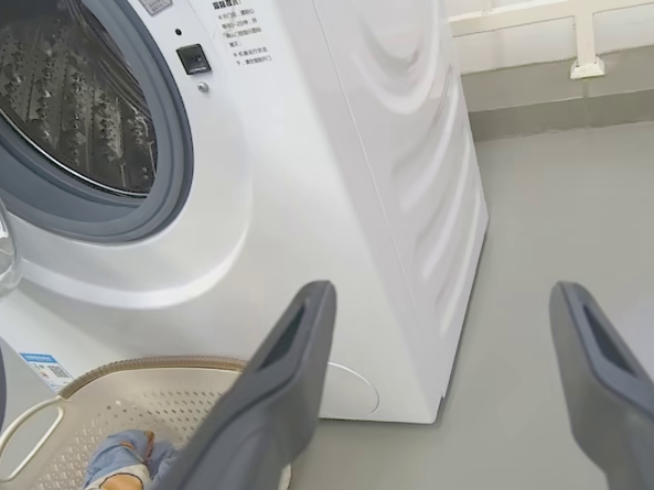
Depth reading at the spot at pixel 432,344? Reply in plain English. Answer: The camera's distance to the spot at pixel 432,344 comes out to 590 mm.
In this picture, how far from the camera is the spot at pixel 270,269? Reply in plain English. Answer: The spot at pixel 270,269 lies at roughly 520 mm from the camera.
Give the 3D distance separating the spot at pixel 440,156 and the spot at pixel 133,19. Reply in plain English. Answer: The distance of the spot at pixel 440,156 from the spot at pixel 133,19 is about 358 mm.
Compute the depth of the spot at pixel 536,303 in camera coordinates. Reply in plain English. Answer: The spot at pixel 536,303 is at a depth of 703 mm.
